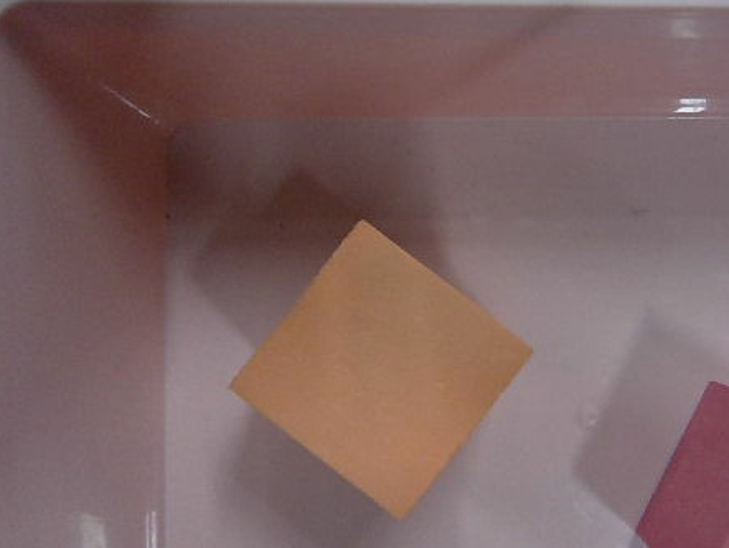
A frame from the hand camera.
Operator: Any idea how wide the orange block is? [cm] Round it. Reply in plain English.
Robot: About 6 centimeters across.
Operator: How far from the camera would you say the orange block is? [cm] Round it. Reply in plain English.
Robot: 22 centimeters.
